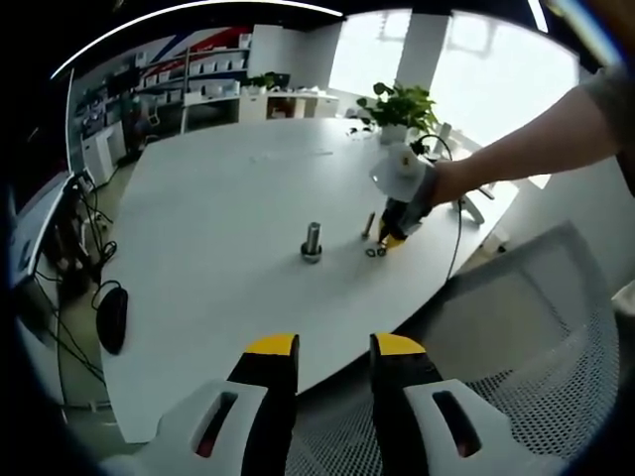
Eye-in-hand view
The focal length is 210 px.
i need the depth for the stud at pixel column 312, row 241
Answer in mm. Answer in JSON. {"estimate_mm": 322}
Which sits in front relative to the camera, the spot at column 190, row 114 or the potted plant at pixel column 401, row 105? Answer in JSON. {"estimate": "potted plant at pixel column 401, row 105"}
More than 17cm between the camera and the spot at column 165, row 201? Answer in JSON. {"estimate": true}
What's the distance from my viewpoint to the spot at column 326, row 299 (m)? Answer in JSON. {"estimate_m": 0.301}
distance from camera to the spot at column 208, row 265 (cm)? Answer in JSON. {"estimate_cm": 30.4}
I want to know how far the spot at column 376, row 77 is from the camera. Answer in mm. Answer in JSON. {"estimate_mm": 2816}
